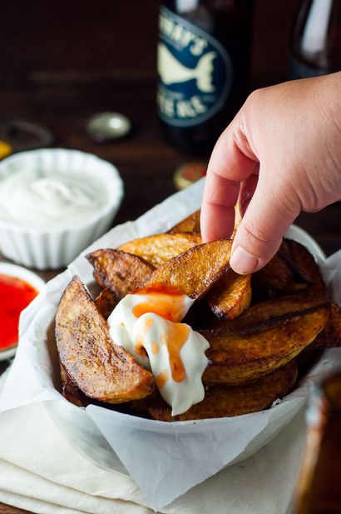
Q: In this image, which is closer: the dollop of sour cream located at (163, 344) or the metal bottle cap located at (108, 127)?
A: Pretty sure it's the dollop of sour cream.
Q: Estimate the camera's range to the bottle label located at (190, 72).
A: 77.8cm or so.
Q: Which is the far one, the point at (190, 276) or the point at (166, 147)?
A: The point at (166, 147), I'd say.
Q: Give me the range from the camera to the point at (323, 358).
A: 54.7cm from the camera.
Q: How far away does the point at (219, 50) sit from the point where this was shot?
A: About 76.3cm.
Q: Quick check: how far is the metal bottle cap located at (108, 127) from the bottle label located at (190, 72)?
A: Around 12.7cm.
